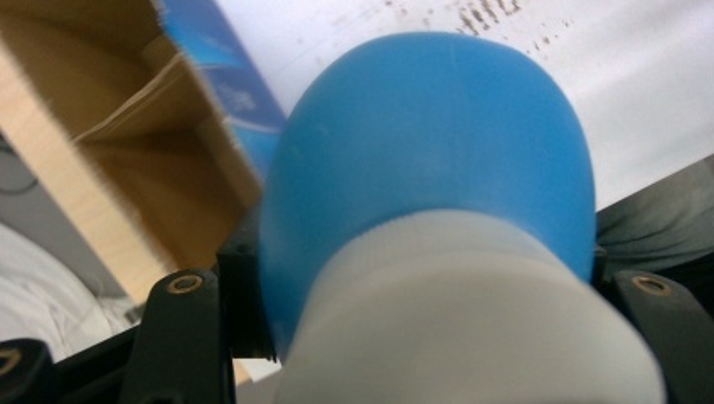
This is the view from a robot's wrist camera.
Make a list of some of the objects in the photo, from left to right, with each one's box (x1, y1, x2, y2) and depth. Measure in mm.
cardboard box: [0, 0, 261, 301], 274 mm
white paper sheet: [217, 0, 714, 209], 356 mm

